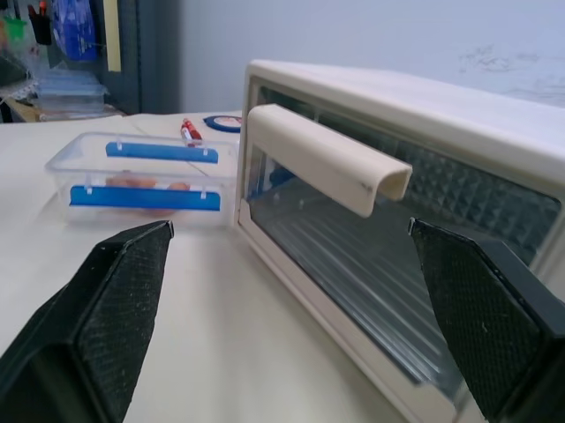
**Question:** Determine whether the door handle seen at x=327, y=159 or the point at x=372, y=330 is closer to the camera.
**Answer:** the door handle seen at x=327, y=159

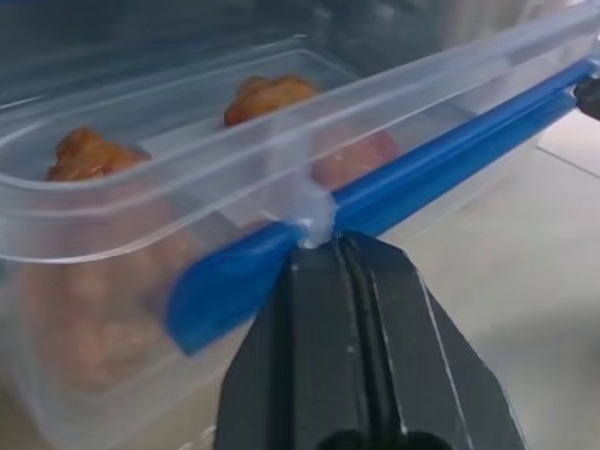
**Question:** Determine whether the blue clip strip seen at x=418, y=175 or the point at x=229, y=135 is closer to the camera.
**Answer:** the point at x=229, y=135

